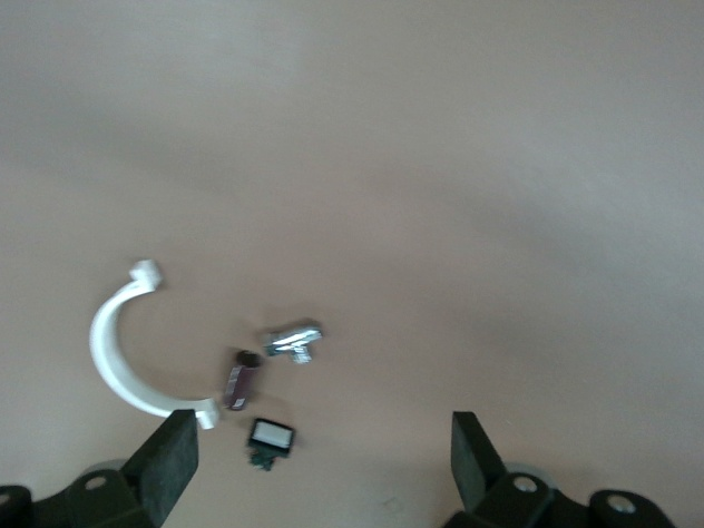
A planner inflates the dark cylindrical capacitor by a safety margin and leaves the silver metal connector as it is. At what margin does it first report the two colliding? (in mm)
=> 17 millimeters
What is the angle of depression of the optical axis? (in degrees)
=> 70°
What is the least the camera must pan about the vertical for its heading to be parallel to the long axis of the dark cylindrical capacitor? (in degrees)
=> 19°
